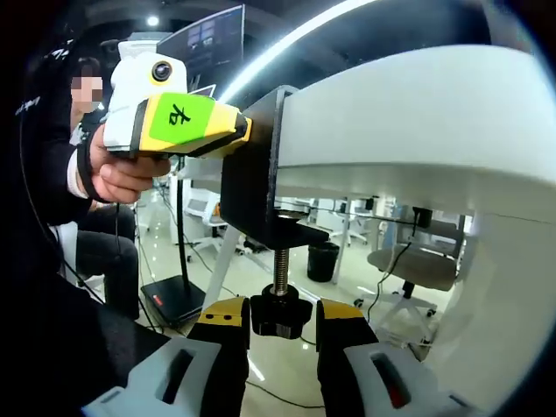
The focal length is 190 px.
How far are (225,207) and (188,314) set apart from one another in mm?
946

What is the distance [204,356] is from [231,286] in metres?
1.312

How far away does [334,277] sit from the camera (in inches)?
54.96

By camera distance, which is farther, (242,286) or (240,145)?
(242,286)

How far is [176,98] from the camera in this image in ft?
0.180

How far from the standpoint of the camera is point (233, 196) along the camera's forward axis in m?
0.082

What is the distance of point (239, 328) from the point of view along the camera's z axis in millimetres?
71

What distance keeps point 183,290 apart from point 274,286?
111.0 cm

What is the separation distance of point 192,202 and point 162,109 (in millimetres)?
1728

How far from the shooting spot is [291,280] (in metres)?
1.392

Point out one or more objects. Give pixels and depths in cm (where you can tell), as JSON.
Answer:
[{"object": "chair", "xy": [397, 262]}, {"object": "white desk", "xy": [419, 123], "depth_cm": 2.4}, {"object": "bin", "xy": [325, 261], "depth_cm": 138.1}, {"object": "threaded screw", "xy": [280, 265], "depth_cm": 9.2}, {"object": "black C-shaped clamp fixture", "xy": [249, 192], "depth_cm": 6.8}, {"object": "black knob", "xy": [280, 316], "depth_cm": 8.6}]

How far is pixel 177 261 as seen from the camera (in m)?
1.482

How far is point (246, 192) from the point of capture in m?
0.071

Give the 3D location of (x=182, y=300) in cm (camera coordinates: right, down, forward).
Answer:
(-53.3, 50.6, 83.5)

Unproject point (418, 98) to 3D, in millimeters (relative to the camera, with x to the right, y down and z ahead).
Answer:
(26, -21, 23)

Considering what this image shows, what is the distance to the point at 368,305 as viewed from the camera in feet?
3.352

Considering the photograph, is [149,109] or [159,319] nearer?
[149,109]

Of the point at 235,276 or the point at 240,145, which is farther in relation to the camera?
the point at 235,276
